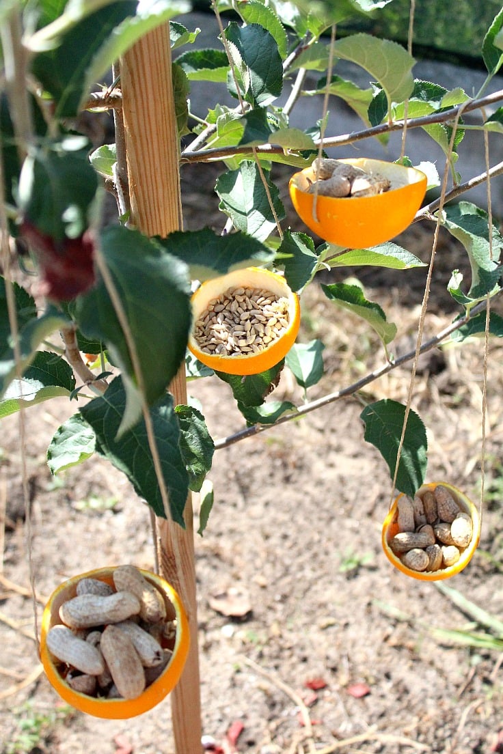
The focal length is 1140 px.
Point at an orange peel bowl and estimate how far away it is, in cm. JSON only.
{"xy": [153, 688], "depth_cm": 62.7}
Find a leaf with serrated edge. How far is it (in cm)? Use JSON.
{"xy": [139, 448], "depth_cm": 57.0}
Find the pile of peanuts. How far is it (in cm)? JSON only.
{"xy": [112, 636], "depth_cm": 64.1}
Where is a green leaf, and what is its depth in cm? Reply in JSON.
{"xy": [143, 312], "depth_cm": 48.6}
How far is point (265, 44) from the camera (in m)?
0.65
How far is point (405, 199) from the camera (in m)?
0.60
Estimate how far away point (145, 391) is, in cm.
48.8
